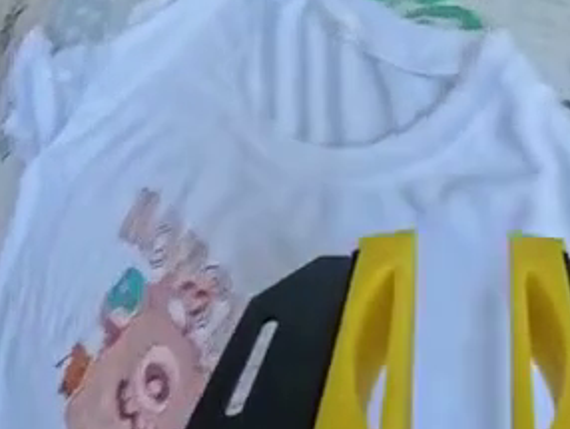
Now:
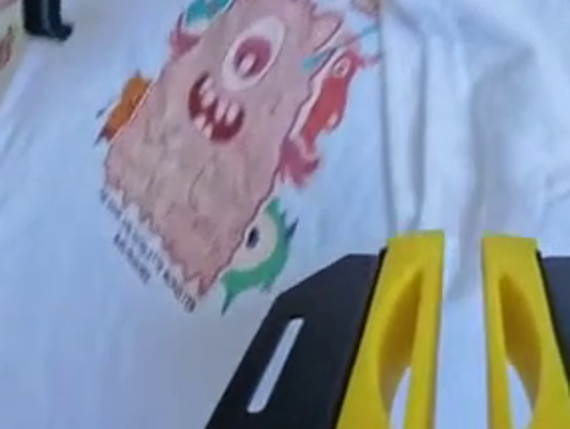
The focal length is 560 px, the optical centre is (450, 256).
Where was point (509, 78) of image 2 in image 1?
out of view
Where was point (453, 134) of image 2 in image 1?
out of view
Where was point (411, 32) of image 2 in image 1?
hidden
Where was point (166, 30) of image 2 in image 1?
[94, 315]
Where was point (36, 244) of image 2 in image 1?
out of view
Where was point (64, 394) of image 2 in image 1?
out of view
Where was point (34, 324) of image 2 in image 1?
out of view
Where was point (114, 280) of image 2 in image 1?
out of view
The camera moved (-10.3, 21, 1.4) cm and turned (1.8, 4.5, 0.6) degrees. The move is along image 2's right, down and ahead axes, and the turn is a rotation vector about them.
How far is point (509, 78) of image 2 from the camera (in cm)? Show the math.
In image 1: out of view, so can't triangulate
Depth by eye ≈ 24.3 cm
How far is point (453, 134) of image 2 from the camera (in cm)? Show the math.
In image 1: out of view, so can't triangulate
Depth by eye ≈ 24.8 cm
